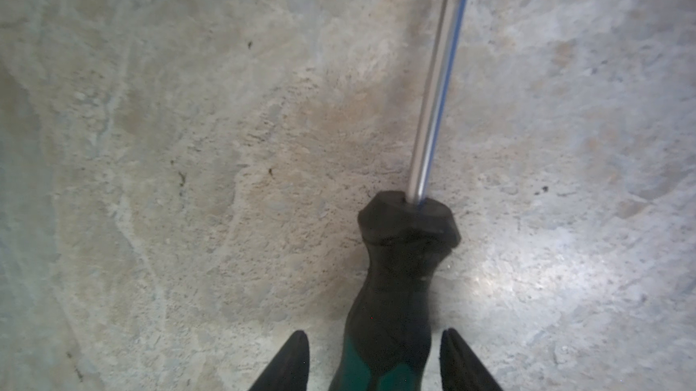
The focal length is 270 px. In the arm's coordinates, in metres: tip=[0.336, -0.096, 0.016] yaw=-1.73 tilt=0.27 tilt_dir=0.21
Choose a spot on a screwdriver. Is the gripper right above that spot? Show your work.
Screwdriver: at (388, 369)
Where the gripper would land: (377, 337)
Gap right in the image ≈ 0.005 m
Gap up in the image ≈ 0.007 m (measured parallel to the ground, though from here the point appears below the landing spot)
Image right, in the arm's axes = (cos(yaw), sin(yaw)) = (cos(-1.73), sin(-1.73)) = (-0.159, -0.987)
Image up, in the arm's axes = (-sin(yaw), cos(yaw)) = (0.987, -0.159)
Move = gap right × image right + gap up × image up = 0.005 × (-0.159, -0.987) + 0.007 × (0.987, -0.159) = (0.006, -0.006) m
Target = tip + move = (0.336, -0.096) + (0.006, -0.006) = (0.342, -0.102) m
Distance to move = √(0.006² + (-0.006)²) = 0.008 m
Lined up (within 0.02 m)? 0.008 < 0.02, so yes
